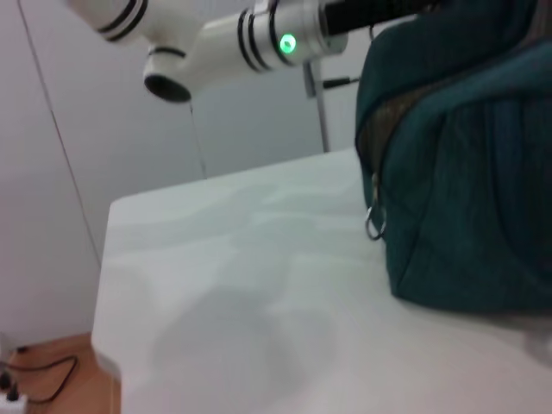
At which pixel can you see the bag, and how far away, in centimeters? Answer: (467, 172), 30.5 cm
What depth does the camera see the point at (522, 44) at? Answer: About 36.3 cm from the camera.
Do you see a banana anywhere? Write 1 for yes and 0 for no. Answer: 0
What's the camera's distance to the point at (181, 340)? Answer: It's 40.5 cm away.
